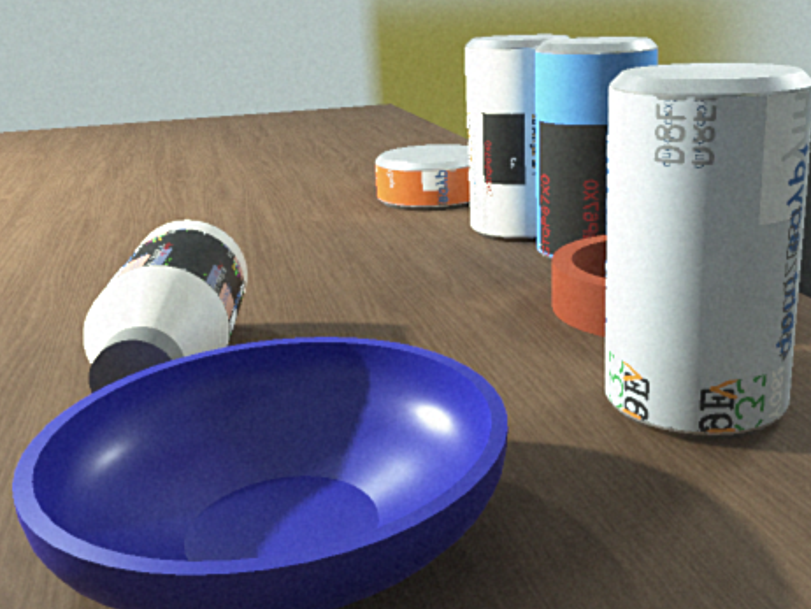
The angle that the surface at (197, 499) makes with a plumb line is 69 degrees.
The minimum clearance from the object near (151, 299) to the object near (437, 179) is 8.8 in.
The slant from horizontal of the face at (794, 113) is 90 degrees.
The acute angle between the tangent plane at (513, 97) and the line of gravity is 0 degrees.
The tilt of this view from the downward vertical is 70 degrees.
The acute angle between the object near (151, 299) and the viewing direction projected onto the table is 3 degrees.
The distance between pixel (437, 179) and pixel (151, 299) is 12.7 in.
